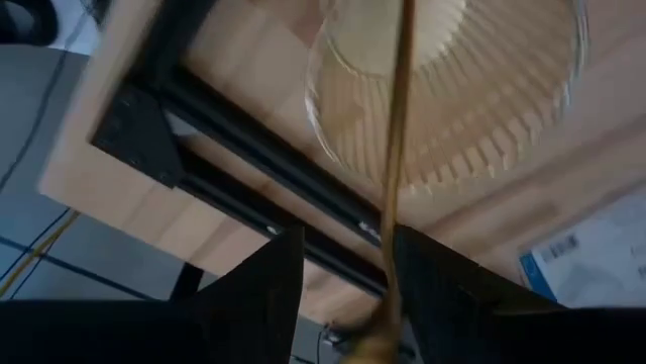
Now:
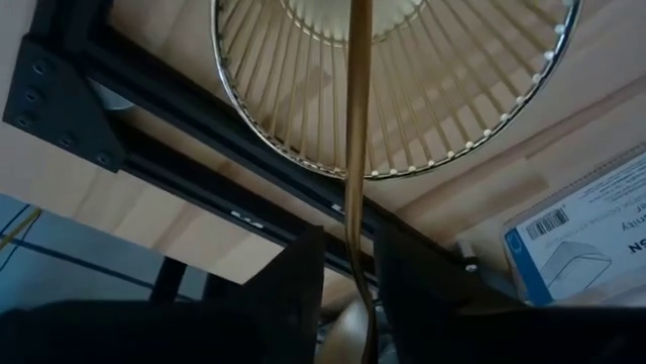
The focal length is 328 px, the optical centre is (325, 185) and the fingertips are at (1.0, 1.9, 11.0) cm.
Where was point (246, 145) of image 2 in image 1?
[288, 166]
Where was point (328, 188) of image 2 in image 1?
[355, 207]
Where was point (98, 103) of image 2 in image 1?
[168, 129]
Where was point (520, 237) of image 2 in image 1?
[534, 260]
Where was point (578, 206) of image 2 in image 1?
[590, 231]
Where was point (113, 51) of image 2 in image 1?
[187, 88]
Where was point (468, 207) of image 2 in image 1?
[485, 231]
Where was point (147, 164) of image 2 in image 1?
[200, 182]
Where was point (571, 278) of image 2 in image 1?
[584, 299]
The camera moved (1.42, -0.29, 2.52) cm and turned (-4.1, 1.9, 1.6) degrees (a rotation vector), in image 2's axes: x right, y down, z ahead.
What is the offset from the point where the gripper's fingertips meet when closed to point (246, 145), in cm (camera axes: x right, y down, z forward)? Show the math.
Match in image 1: (288, 166)
Lens distortion: small
Corrected for the turn = (288, 166) rotated by (4.1, -1.9, -1.6) degrees = (276, 143)
Parallax in x = 276 − 246 = 30 px
Pixels from centre = 276 − 325 = -49 px
Depth = (focal length × move right − pixels from centre × move ahead) ÷ parallax = (328 × 1.42 − (-49) × 2.52) ÷ 30 = (465.76 − (-123.48)) ÷ 30 = 589.24 ÷ 30 = 19.6 cm
Right of the camera = (x − centre x) × depth ÷ focal length = (246 − 325) × 19.6 ÷ 328 = -4.7 cm
Down from the camera = (y − centre y) × depth ÷ focal length = (145 − 185) × 19.6 ÷ 328 = -2.4 cm
From the fingertips = (right, down, depth) − fingertips = (-4.7, -2.4, 19.6) − (1.0, 1.9, 11.0) = (-5.7, -4.3, 8.6) cm
If I closed now, would that point be between the fingertips? no
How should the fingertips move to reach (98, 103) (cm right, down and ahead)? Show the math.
Match in image 1: (168, 129)
Lens distortion: small
Corrected for the turn = (168, 129) rotated by (4.1, -1.9, -1.6) degrees = (150, 108)
Parallax in x = 150 − 98 = 52 px
Pixels from centre = 150 − 325 = -175 px
Depth = (focal length × move right − pixels from centre × move ahead) ÷ parallax = (328 × 1.42 − (-175) × 2.52) ÷ 52 = (465.76 − (-441)) ÷ 52 = 906.76 ÷ 52 = 17.4 cm
Right of the camera ≈ -12.2 cm
Down from the camera ≈ -4.4 cm
From the fingertips = (right, down, depth) − fingertips = (-12.2, -4.4, 17.4) − (1.0, 1.9, 11.0) = (-13.2, -6.3, 6.4) cm
If I closed now, would that point be between the fingertips? no
